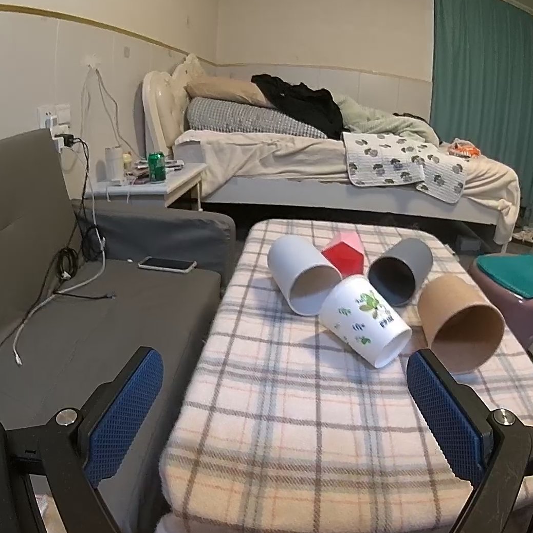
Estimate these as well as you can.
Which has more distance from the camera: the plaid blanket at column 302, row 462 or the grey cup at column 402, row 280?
The grey cup
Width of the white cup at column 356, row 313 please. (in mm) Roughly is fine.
57 mm
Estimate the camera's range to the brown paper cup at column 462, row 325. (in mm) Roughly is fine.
344 mm
